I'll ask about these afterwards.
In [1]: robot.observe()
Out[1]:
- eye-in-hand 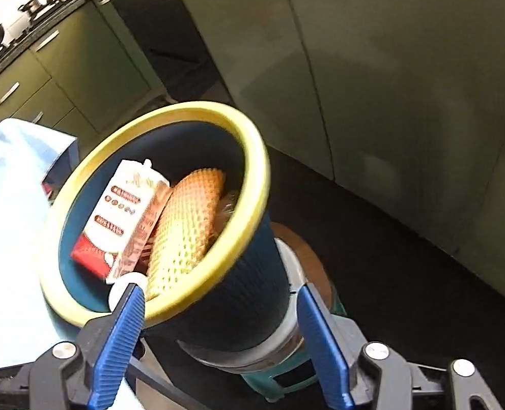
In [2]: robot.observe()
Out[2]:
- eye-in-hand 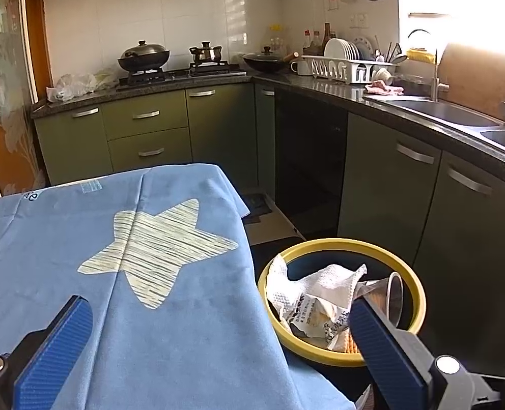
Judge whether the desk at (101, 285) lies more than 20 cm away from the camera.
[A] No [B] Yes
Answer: [B]
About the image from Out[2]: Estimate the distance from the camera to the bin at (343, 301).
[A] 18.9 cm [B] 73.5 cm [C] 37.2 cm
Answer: [C]
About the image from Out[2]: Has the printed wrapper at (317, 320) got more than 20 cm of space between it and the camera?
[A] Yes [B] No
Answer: [A]
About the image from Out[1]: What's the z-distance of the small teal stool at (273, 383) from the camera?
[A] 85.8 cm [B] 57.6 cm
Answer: [B]
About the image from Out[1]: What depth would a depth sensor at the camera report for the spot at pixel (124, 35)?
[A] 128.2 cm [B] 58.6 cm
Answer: [A]
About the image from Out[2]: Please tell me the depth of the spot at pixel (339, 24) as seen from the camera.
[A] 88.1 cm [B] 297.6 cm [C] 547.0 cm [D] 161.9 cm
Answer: [D]
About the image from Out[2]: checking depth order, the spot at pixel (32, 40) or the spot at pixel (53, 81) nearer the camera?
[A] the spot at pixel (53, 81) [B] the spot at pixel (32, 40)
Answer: [B]
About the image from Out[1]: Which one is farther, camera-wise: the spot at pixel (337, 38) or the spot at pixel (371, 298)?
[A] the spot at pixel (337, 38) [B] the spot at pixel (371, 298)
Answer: [B]
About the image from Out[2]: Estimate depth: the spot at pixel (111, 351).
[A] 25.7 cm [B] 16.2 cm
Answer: [A]
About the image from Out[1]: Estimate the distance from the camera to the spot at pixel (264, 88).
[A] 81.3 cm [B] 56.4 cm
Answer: [A]
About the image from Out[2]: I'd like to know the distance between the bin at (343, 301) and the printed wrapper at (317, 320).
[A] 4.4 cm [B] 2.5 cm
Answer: [A]
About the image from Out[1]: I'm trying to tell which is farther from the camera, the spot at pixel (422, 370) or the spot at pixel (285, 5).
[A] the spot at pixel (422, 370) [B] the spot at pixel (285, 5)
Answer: [B]
